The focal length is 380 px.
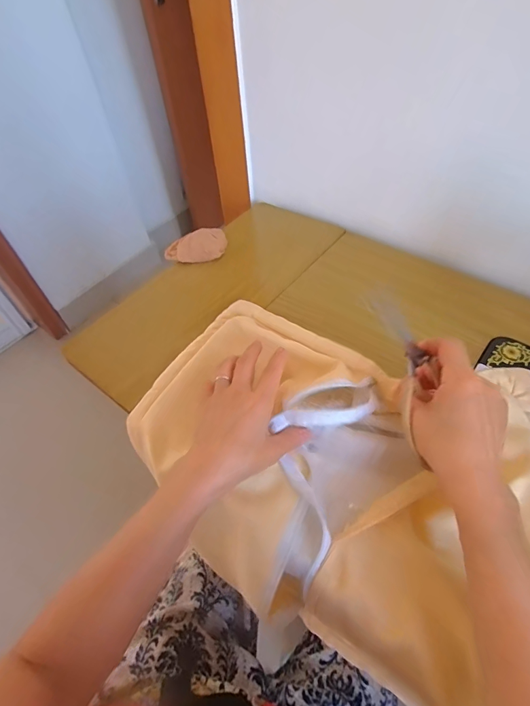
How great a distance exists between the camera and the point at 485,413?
0.878 feet

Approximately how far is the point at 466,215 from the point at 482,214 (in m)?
0.023

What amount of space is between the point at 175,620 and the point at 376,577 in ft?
1.076

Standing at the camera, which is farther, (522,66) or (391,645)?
(522,66)

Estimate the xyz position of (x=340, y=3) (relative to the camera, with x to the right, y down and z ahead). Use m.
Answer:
(0.106, -0.497, 0.538)

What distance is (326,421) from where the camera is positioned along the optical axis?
330mm

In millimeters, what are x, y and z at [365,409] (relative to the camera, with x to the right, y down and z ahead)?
(89, 50, 335)

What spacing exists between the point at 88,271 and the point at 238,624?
5.354 ft

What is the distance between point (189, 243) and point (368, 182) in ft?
1.114

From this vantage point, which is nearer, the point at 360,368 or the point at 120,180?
the point at 360,368

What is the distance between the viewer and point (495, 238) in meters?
0.607

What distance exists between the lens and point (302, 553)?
320mm

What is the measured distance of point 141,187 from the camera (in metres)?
1.747

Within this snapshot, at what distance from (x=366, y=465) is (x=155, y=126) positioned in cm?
173.2

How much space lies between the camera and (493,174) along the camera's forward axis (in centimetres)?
59.1

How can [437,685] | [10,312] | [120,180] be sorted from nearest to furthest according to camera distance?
[437,685]
[10,312]
[120,180]

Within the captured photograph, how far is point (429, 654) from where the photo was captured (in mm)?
268

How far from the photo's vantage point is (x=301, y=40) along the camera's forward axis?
0.557 m

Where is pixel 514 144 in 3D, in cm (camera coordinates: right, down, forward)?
(37.2, -31.1, 56.6)

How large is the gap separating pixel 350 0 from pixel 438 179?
28.5cm

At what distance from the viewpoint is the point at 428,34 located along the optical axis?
552mm

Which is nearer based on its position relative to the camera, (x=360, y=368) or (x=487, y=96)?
(x=360, y=368)

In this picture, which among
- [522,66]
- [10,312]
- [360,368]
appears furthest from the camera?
[10,312]
